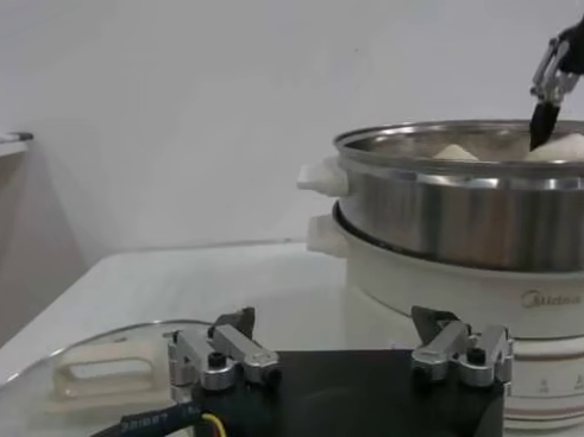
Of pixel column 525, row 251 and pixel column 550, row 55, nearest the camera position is pixel column 525, row 251.
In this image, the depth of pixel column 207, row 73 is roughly 25.3 inches.
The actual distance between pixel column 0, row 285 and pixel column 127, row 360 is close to 23.4 inches.
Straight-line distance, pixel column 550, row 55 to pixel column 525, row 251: 9.0 inches.
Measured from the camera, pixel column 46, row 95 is 25.9 inches away.
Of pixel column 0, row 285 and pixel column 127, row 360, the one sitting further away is pixel column 0, row 285.
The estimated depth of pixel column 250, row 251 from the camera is 27.4 inches.
